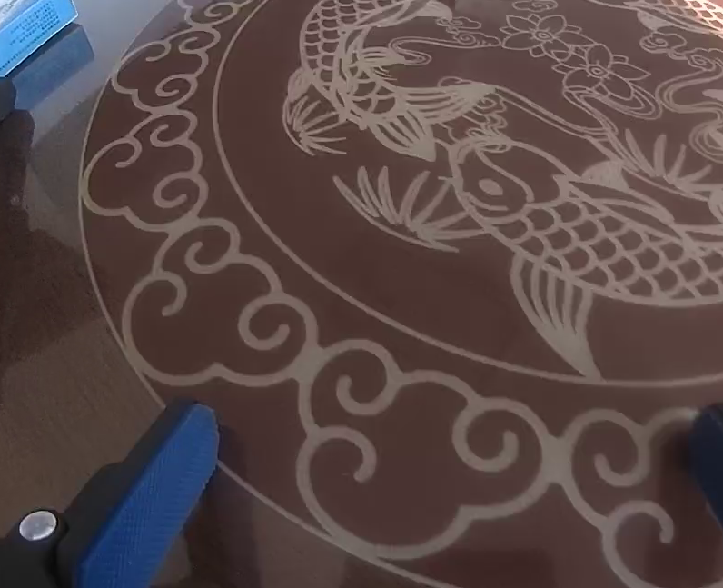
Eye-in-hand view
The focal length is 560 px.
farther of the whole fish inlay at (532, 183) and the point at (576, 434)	The whole fish inlay at (532, 183).
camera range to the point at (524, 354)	11.9cm.
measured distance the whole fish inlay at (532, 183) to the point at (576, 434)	6.9cm.
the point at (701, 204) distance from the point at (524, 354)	7.0cm.
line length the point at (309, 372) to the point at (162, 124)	10.7cm.
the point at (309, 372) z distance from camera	12.4cm.
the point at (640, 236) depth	13.0cm.
